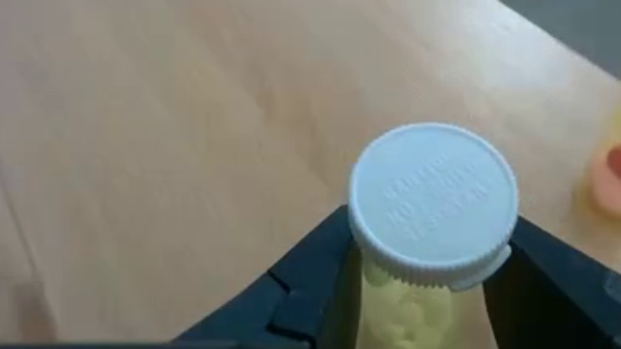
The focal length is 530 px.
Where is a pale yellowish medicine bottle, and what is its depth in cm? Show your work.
Pixel: (435, 195)
Endpoints: (356, 241), (507, 241)
Size in pixels = 507 - 356 = 151 px
Actual size: about 2.1 cm
Distance from the camera = focal length * actual size / size in pixels = 530 * 2.1 / 151 = 7.4 cm
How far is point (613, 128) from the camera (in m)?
0.143
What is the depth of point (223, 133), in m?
0.169
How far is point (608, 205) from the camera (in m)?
0.151
